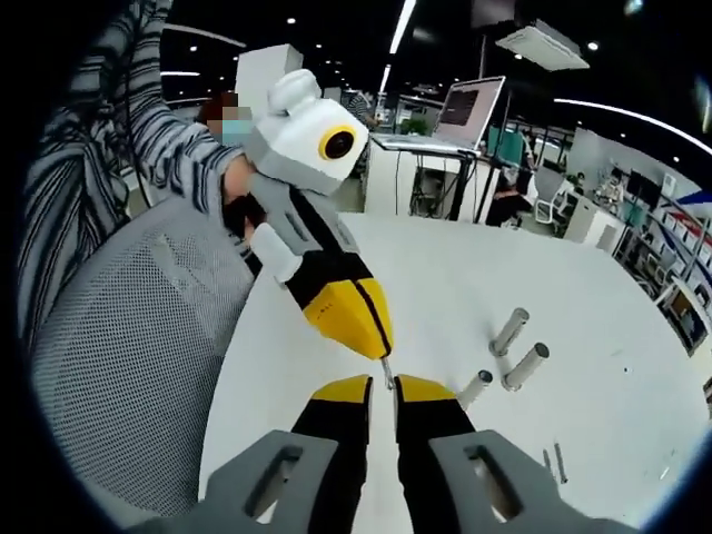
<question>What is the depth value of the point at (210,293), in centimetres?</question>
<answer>24.5</answer>
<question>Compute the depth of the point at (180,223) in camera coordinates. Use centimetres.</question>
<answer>21.6</answer>
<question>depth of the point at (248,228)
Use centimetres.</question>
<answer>16.5</answer>
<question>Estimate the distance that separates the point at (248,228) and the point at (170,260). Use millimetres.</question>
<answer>136</answer>
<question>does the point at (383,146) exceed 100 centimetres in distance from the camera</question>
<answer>No</answer>
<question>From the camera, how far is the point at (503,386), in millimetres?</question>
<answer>203</answer>
